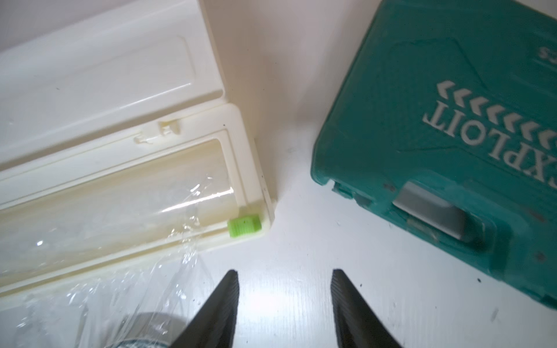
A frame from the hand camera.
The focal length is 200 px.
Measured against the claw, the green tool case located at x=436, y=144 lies right.
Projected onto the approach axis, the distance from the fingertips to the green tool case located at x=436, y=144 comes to 0.09 m.
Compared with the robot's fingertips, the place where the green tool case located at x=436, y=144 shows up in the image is higher.
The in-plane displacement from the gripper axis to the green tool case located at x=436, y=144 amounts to 0.12 m right and 0.04 m up.
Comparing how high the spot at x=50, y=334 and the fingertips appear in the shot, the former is lower.
